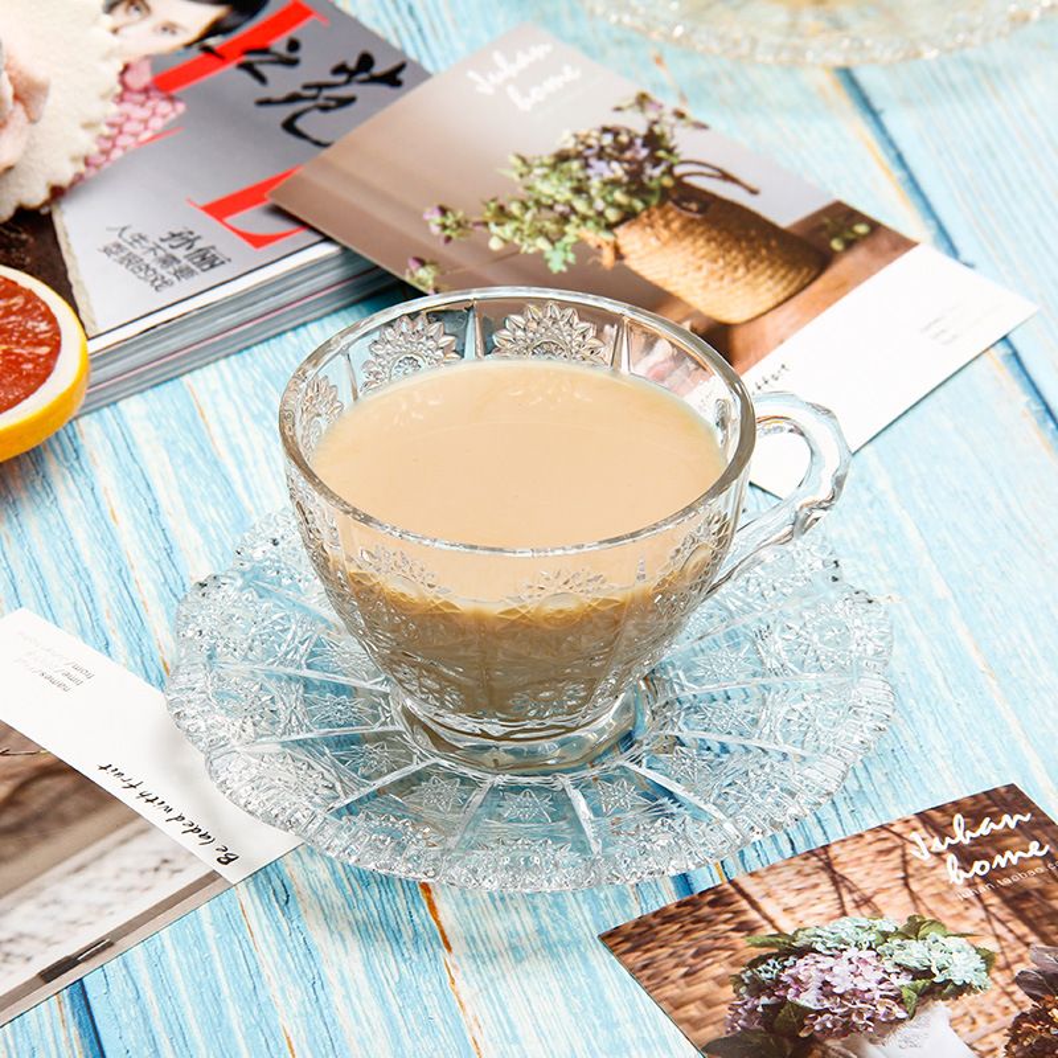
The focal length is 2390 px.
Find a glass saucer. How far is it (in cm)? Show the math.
Pixel: (532, 831)
Endpoints: (183, 730), (886, 725)
Span in the image = √((886 - 183)² + (730 - 725)²) = 703 px
Physical span ≈ 13.5 cm
Depth = focal length · physical span / span in the image = 2390 · 13.5 / 703 = 45.9 cm
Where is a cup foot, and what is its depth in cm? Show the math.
Pixel: (525, 750)
Endpoints: (417, 739), (634, 729)
Span in the image = √((634 - 417)² + (739 - 729)²) = 217 px
Physical span ≈ 4.2 cm
Depth = focal length · physical span / span in the image = 2390 · 4.2 / 217 = 46.3 cm
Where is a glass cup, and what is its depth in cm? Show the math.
Pixel: (537, 605)
Endpoints: (351, 632), (795, 398)
Span in the image = √((795 - 351)² + (632 - 398)²) = 502 px
Physical span ≈ 9.4 cm
Depth = focal length · physical span / span in the image = 2390 · 9.4 / 502 = 44.8 cm
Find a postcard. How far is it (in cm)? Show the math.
Pixel: (652, 233)
Endpoints: (351, 132), (985, 344)
Span in the image = √((985 - 351)² + (344 - 132)²) = 669 px
Physical span ≈ 16.8 cm
Depth = focal length · physical span / span in the image = 2390 · 16.8 / 669 = 60.0 cm
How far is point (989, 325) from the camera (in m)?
0.589
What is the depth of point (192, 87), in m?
0.645
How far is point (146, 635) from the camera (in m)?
0.499
